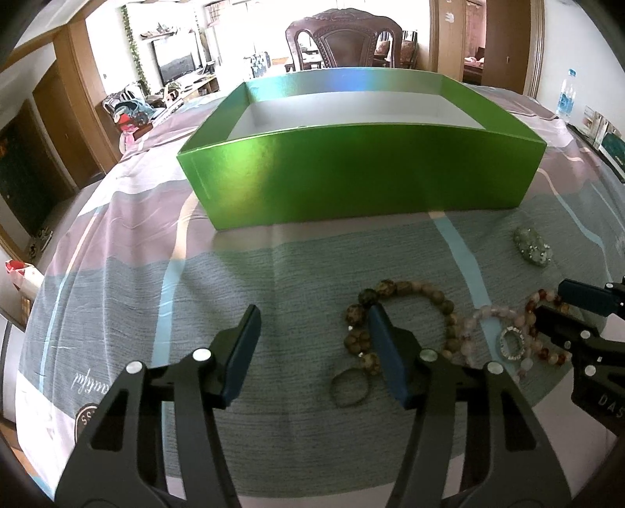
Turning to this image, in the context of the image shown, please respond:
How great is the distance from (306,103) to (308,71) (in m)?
0.046

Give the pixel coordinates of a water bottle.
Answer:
[565,98]

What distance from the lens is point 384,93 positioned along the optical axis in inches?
10.35

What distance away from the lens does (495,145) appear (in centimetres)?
11.7

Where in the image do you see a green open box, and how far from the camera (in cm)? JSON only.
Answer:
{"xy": [359, 176], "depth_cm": 14.4}

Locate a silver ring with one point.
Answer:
[513,344]

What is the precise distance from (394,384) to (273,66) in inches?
226.52

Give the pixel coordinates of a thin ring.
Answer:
(350, 389)

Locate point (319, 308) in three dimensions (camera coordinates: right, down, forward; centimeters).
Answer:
(0.4, 3.4, 13.4)

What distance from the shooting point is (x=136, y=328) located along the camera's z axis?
0.129 metres

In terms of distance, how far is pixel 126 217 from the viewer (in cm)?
21.0

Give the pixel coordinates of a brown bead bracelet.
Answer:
[406, 289]

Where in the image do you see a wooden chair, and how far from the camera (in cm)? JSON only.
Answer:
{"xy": [344, 43], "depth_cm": 66.1}

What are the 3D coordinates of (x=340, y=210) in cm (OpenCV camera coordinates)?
(1.9, -2.7, 16.7)

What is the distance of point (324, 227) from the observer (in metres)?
0.171

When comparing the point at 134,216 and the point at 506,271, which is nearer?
the point at 506,271

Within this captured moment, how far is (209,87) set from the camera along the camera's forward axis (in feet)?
11.272

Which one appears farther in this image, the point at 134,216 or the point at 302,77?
the point at 302,77

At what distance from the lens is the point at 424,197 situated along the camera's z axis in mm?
158

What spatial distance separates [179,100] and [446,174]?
380.1 cm

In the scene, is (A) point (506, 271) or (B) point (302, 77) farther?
(B) point (302, 77)

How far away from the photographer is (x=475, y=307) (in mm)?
119

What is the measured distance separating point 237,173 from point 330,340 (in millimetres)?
111
